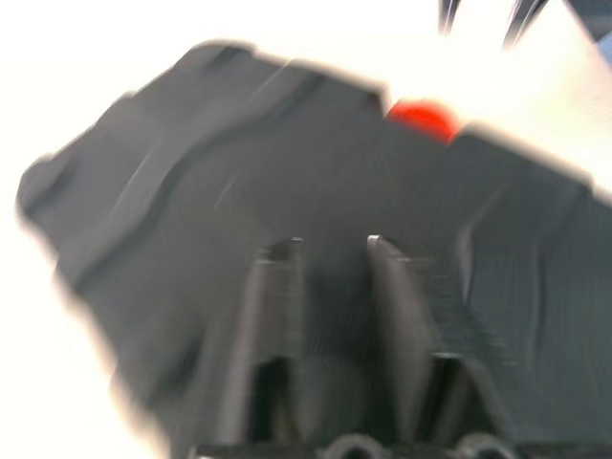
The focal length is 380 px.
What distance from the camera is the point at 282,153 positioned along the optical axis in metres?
0.156

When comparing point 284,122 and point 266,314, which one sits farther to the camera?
point 284,122

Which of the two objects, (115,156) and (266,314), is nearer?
(266,314)

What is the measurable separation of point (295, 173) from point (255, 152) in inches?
0.88

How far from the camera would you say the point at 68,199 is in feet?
0.545

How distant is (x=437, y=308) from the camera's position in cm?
6.5

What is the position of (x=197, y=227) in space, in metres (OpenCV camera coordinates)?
(-0.041, -0.001, 0.144)

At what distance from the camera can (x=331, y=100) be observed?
17.4 centimetres

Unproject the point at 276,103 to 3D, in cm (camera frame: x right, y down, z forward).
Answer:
(-1.3, -5.8, 17.3)

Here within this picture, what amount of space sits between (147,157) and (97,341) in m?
0.081

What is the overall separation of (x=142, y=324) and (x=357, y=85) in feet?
0.462

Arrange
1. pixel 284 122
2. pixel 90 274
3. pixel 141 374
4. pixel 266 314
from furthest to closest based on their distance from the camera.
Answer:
1. pixel 284 122
2. pixel 90 274
3. pixel 141 374
4. pixel 266 314

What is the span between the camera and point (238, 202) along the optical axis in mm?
144

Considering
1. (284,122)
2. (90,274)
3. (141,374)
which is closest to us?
(141,374)

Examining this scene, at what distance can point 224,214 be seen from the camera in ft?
0.470

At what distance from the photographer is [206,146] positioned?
0.538ft

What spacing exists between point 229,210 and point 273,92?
69mm

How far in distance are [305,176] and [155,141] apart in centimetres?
7.7

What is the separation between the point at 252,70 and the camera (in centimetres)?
19.1

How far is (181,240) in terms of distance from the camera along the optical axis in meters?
0.143

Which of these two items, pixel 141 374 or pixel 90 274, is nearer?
pixel 141 374

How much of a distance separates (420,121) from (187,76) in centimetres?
12.1

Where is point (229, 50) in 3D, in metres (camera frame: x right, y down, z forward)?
(-0.041, -0.098, 0.203)
